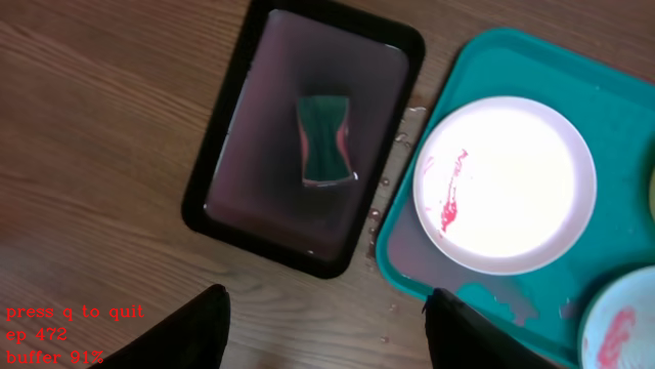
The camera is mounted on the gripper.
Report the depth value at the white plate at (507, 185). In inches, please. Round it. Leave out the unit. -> 14
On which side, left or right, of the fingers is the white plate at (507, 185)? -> right
